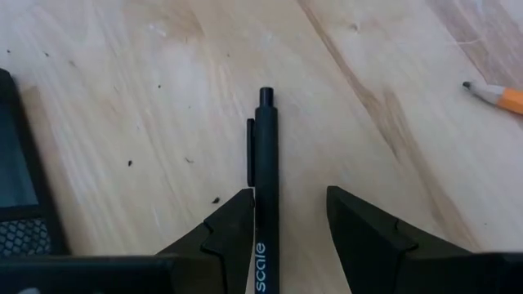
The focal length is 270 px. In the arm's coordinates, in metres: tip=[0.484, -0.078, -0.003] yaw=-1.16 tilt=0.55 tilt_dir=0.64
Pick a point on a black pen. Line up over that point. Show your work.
Black pen: pixel (266, 188)
Spot straight below the gripper: (287, 195)
Error right in the picture ≈ -0.007 m
Error up in the picture ≈ 0.003 m
Picture right, in the arm's axes = (cos(yaw), sin(yaw)) = (cos(-1.16), sin(-1.16)) = (0.399, -0.917)
Picture up, in the arm's axes = (-sin(yaw), cos(yaw)) = (0.917, 0.399)
Move = error right × picture right + error up × picture up = -0.007 × (0.399, -0.917) + 0.003 × (0.917, 0.399) = (0.000, 0.008) m
New position = tip + move = (0.484, -0.078) + (0.000, 0.008) = (0.484, -0.070) m
Length of the move = √(0.000² + 0.008²) = 0.008 m
Lined up to begin with (within 0.02 m)? 0.008 < 0.02, so yes
